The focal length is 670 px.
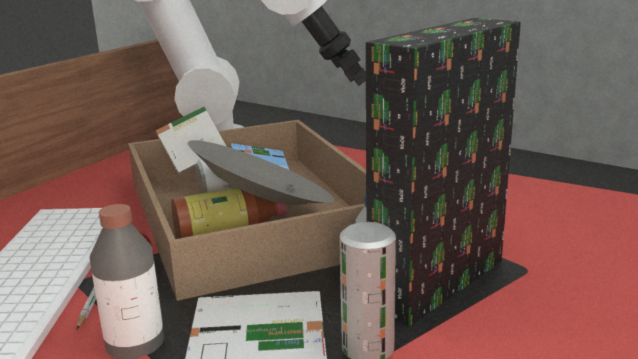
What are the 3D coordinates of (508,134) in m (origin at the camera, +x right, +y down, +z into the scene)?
(0.220, -0.052, 0.776)

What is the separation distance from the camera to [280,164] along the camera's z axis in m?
1.036

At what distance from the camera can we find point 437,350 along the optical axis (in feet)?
2.221

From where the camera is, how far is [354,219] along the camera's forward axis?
2.739ft

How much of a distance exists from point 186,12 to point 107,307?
2.171ft

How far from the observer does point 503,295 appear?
30.31 inches

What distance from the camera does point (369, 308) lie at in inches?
24.85

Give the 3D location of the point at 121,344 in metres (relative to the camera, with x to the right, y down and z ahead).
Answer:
(-0.199, 0.166, 0.672)

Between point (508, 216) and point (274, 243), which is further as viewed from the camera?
point (508, 216)

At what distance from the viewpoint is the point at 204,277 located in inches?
30.87

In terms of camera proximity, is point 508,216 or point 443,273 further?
point 508,216

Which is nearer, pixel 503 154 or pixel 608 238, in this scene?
pixel 503 154

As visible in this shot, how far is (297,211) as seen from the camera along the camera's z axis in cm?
99.9

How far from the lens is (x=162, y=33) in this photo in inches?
46.15

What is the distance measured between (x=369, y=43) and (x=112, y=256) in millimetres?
322

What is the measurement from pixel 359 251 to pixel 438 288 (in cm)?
17.3

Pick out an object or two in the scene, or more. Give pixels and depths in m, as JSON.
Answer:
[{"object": "can", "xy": [367, 290], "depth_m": 0.624}, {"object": "bottle", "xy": [221, 211], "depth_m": 0.880}, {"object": "plate", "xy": [258, 174], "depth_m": 0.981}, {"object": "box", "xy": [441, 153], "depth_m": 0.681}]

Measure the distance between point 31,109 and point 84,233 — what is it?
31.0cm
